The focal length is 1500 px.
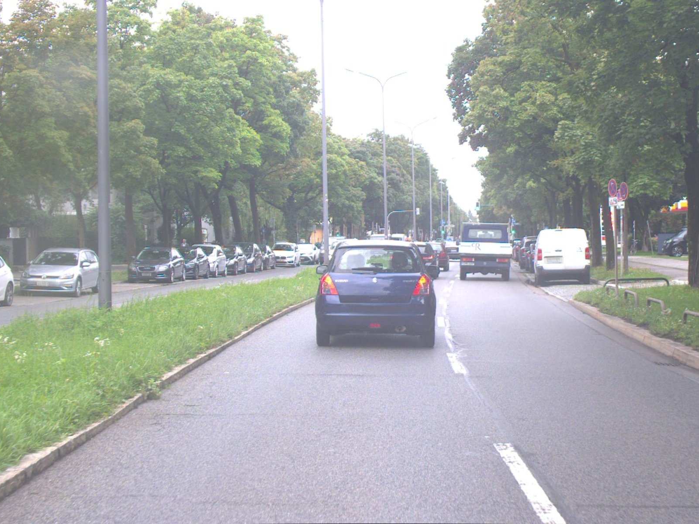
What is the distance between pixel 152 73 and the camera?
57.3m

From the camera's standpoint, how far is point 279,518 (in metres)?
7.91

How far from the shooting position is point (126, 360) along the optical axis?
13.3m

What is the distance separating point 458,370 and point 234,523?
8970 mm

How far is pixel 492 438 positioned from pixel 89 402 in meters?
3.02

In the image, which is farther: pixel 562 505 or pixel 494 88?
pixel 494 88

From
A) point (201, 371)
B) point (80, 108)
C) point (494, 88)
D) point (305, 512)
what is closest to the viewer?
point (305, 512)

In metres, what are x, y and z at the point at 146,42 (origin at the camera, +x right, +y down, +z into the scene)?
(-8.81, -9.49, 65.05)

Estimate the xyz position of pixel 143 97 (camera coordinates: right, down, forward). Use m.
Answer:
(-7.86, -6.25, 57.32)

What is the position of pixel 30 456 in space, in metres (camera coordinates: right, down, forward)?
(-1.98, 1.20, 9.33)

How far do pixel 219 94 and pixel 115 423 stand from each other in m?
52.0

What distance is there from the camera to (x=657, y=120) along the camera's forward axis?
34.3m

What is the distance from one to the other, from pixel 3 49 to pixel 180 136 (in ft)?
57.2

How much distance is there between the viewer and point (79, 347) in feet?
49.7

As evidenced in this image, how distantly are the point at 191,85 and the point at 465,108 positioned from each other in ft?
42.9

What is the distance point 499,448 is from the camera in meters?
10.6

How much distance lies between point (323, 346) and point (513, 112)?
4915 cm

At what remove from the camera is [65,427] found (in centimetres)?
1039

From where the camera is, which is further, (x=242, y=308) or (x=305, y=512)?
(x=242, y=308)

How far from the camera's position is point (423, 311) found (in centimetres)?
1980

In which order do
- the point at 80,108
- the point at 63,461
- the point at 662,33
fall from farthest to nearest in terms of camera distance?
the point at 80,108 → the point at 662,33 → the point at 63,461

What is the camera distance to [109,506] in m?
8.31
